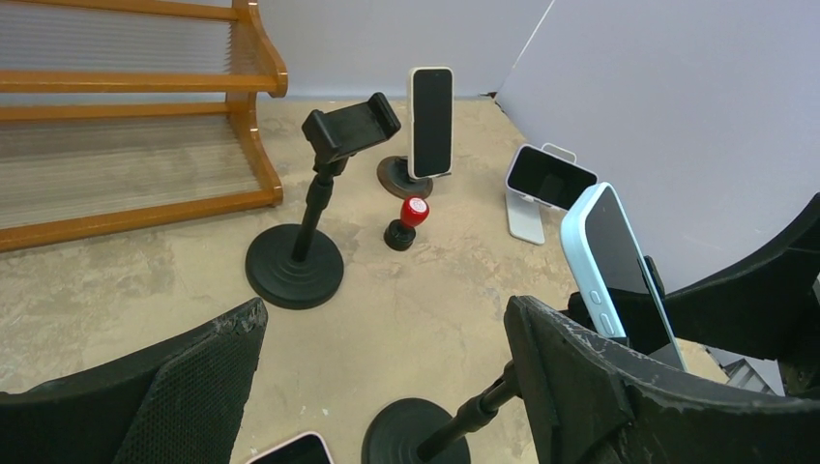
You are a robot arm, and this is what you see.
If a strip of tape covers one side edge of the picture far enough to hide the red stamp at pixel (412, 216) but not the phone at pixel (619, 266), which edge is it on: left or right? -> left
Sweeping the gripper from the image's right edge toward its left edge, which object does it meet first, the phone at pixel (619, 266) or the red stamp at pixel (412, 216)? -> the phone
